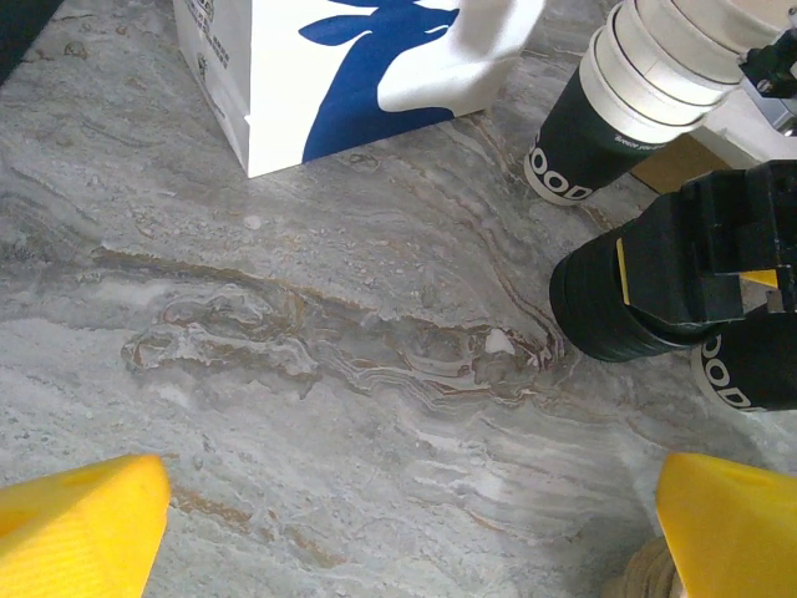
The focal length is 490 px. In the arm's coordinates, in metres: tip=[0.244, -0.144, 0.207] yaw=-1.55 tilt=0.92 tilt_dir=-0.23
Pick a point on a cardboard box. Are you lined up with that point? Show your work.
Cardboard box: at (305, 80)
Spot straight below the gripper: (300, 510)
Gap right in the picture ≈ -0.027 m
Gap up in the picture ≈ 0.214 m
Picture right, in the arm's axes = (cos(yaw), sin(yaw)) = (cos(-1.55), sin(-1.55)) = (0.021, -1.000)
Picture up, in the arm's axes = (-sin(yaw), cos(yaw)) = (1.000, 0.021)
Move = gap right · picture right + gap up · picture up = -0.027 · (0.021, -1.000) + 0.214 · (1.000, 0.021) = (0.213, 0.031) m
Goal = tip + move = (0.244, -0.144) + (0.213, 0.031) = (0.457, -0.113) m
Length of the move = √(0.213² + 0.031²) = 0.215 m
Lined up (within 0.02 m)? 0.215 ≥ 0.02, so no
